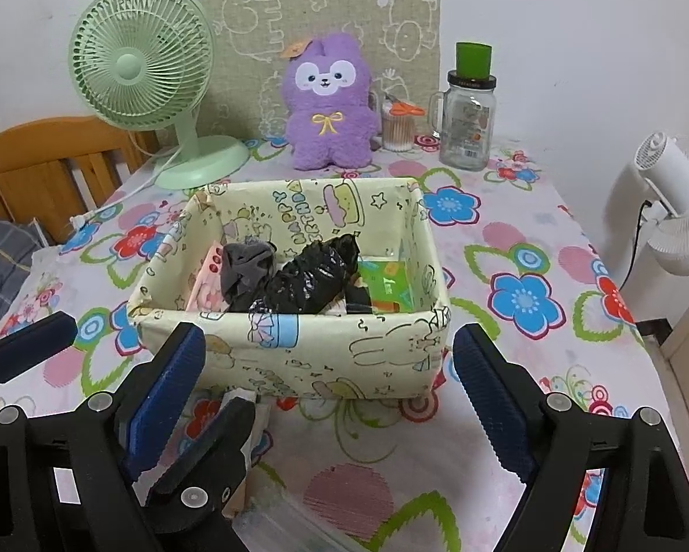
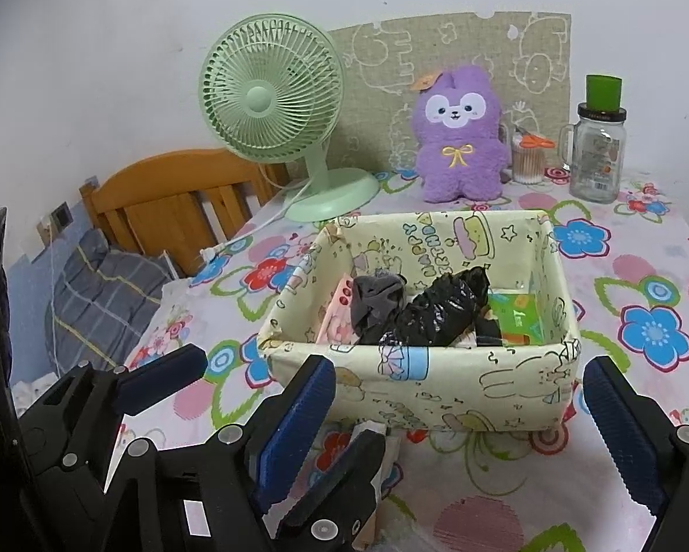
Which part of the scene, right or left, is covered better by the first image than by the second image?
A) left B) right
B)
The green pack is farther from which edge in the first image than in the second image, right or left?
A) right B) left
A)
